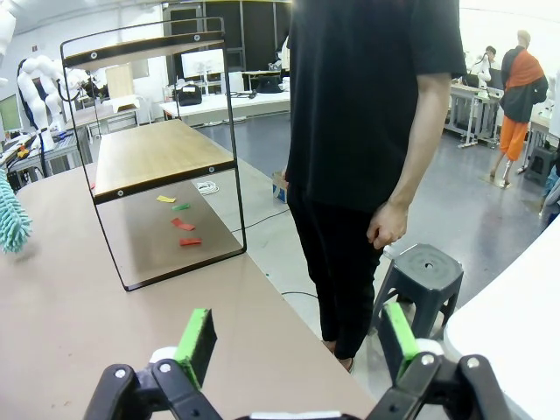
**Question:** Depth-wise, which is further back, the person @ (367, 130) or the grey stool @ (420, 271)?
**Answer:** grey stool

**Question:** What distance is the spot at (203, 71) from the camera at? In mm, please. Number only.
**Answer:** 4620

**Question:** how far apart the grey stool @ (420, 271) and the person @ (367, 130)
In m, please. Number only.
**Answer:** 0.733

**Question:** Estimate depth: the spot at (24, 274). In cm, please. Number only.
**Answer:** 46.6

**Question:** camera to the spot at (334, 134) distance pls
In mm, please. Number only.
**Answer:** 582

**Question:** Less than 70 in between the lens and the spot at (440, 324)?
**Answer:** Yes.

